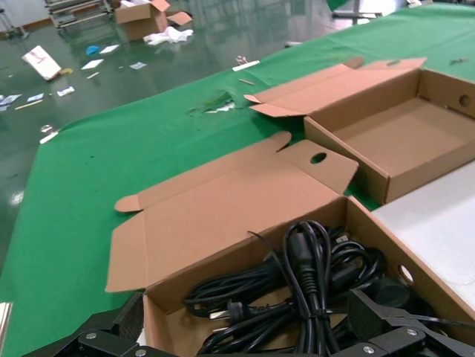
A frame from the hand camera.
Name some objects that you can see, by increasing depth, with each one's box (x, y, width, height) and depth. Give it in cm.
open brown cardboard box: [106, 132, 369, 225], 36.3 cm
open brown cardboard box: [245, 59, 230, 145], 47.9 cm
white paper sheet: [81, 59, 23, 11], 375.8 cm
white crumpled plastic bag: [143, 27, 50, 18], 383.4 cm
open brown cardboard box: [115, 0, 76, 41], 396.7 cm
blue plastic object: [86, 45, 13, 11], 425.2 cm

